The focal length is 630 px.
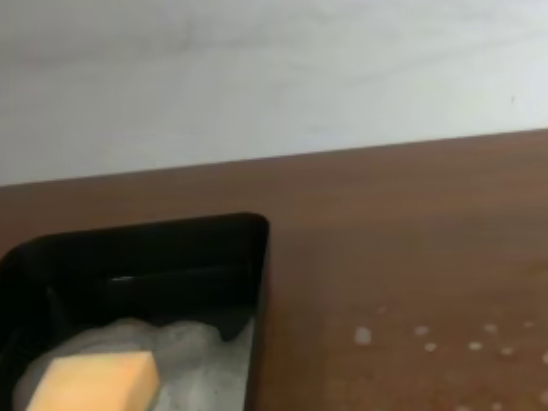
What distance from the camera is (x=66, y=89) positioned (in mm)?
612

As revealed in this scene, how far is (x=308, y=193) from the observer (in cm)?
54.5

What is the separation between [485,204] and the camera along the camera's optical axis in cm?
47.9

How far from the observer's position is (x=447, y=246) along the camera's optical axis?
43.6 cm

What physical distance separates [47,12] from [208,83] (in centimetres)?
15.1

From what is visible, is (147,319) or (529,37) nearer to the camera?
(147,319)

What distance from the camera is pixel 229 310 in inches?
16.17

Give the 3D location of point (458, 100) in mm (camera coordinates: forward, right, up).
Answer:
(581, 175, 99)

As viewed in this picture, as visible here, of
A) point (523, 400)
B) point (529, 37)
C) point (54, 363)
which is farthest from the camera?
point (529, 37)

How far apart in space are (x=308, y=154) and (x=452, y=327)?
0.293 m

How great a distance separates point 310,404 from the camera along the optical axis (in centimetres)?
32.7

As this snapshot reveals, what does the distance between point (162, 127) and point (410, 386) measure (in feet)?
1.264

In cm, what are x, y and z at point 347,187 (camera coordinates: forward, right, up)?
(54.5, 6.5, 1.6)

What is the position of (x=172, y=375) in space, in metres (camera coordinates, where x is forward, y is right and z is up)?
(0.360, -0.057, -0.097)

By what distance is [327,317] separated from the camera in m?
0.389

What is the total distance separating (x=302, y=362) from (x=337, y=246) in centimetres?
12.4

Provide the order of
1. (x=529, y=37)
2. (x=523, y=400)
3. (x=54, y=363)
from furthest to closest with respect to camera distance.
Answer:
(x=529, y=37), (x=54, y=363), (x=523, y=400)

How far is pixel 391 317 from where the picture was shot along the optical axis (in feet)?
1.240

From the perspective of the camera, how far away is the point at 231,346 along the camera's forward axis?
374 mm

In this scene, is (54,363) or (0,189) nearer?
(54,363)

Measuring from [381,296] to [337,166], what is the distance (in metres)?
0.208

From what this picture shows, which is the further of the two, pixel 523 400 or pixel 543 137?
pixel 543 137

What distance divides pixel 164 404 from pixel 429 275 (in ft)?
0.615
